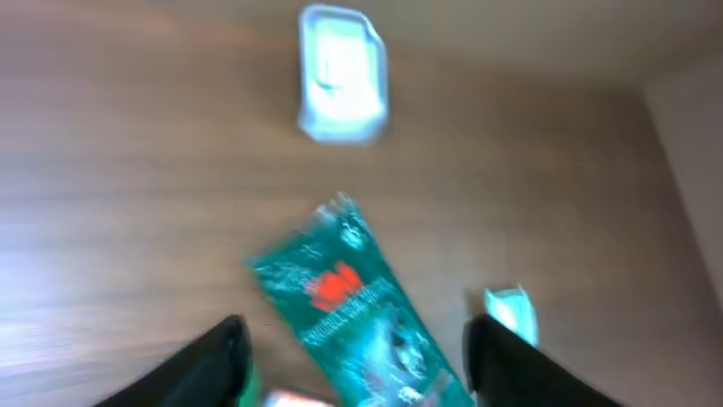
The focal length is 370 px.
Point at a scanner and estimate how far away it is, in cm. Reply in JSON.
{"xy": [342, 74], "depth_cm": 41.9}
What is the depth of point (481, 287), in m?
0.489
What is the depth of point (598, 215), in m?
0.618
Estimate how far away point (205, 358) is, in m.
0.072
